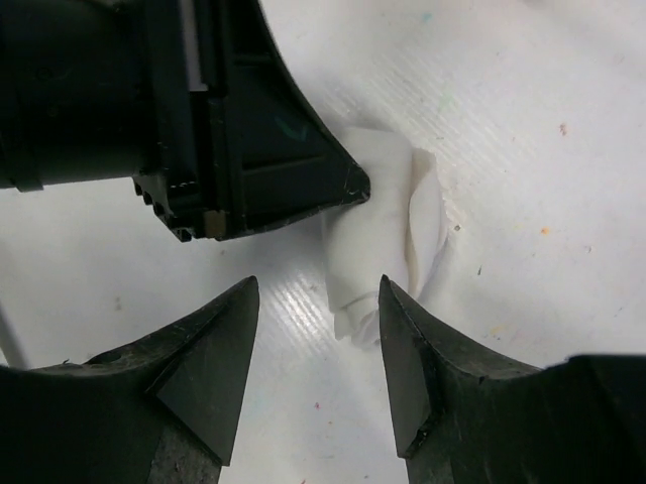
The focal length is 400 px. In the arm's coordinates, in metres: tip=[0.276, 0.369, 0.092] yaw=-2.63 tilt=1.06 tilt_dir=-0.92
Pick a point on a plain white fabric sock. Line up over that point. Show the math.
Plain white fabric sock: at (391, 236)
Spot straight below the gripper: (340, 293)
Offset right in the image ~ 0.024 m
Offset up in the image ~ 0.027 m
Image right, in the arm's axes = (cos(yaw), sin(yaw)) = (cos(-2.63), sin(-2.63)) = (-0.872, -0.490)
Image up, in the arm's axes = (-sin(yaw), cos(yaw)) = (0.490, -0.872)
Move = offset right * image right + offset up * image up = 0.024 * (-0.872, -0.490) + 0.027 * (0.490, -0.872) = (-0.008, -0.035) m
New position = tip + move = (0.276, 0.369) + (-0.008, -0.035) = (0.268, 0.334) m
Distance to move = sqrt((-0.008)**2 + (-0.035)**2) = 0.036 m
Already lined up (within 0.02 m)? 0.036 >= 0.02, so no
